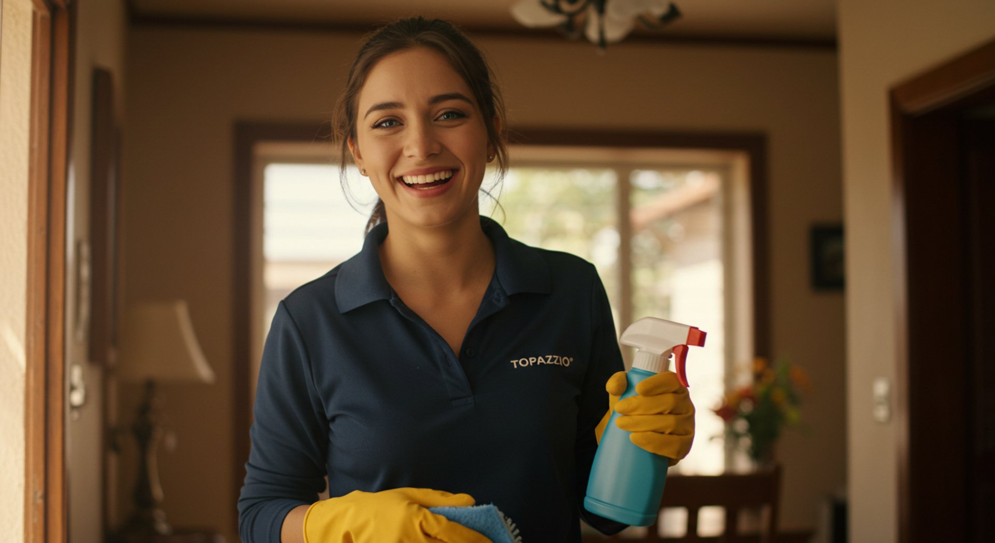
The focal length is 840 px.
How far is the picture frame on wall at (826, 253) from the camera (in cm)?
451.2
